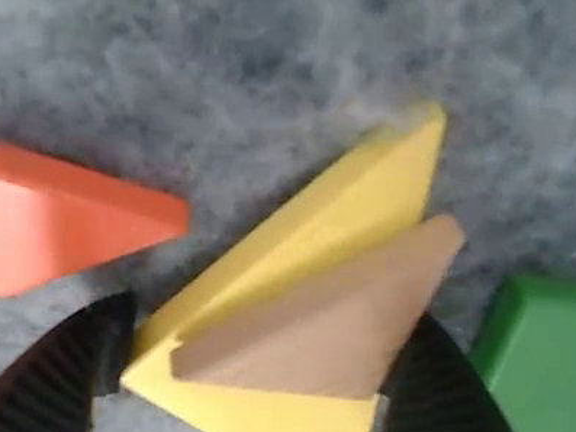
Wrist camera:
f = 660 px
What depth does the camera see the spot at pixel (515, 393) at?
0.123 meters
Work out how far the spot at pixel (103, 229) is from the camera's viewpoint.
0.096 meters
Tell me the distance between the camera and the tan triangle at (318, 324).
0.103 meters
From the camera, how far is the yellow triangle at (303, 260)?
0.104 meters
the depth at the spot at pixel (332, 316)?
0.103 meters
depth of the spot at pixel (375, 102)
0.095 meters
